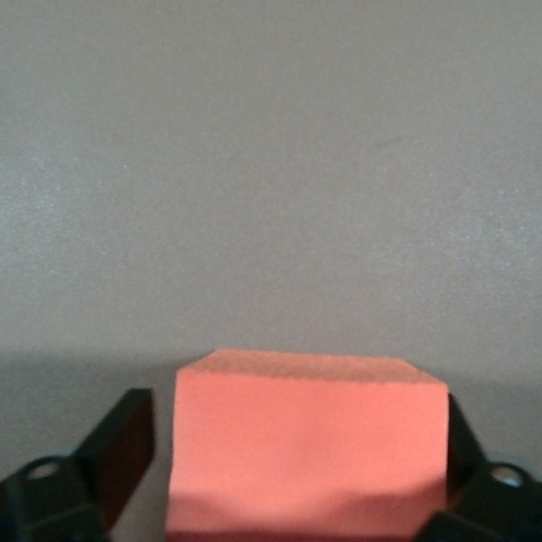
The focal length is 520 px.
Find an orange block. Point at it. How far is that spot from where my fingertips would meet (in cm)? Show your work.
Where the fingertips would meet: pixel (291, 423), depth ≈ 16.4 cm
Orange block: pixel (302, 448), depth ≈ 11.6 cm
Forward = object depth − fingertip depth = 11.6 − 16.4 = -4.8 cm
Right of the fingertips ≈ 0.6 cm
Down from the fingertips ≈ -1.2 cm
Total distance = √(forward² + right² + down²) = √((-4.8)² + 0.6² + (-1.2)²) = 5.0 cm
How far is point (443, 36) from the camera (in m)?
0.184
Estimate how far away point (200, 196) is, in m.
0.172
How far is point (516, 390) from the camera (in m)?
0.166
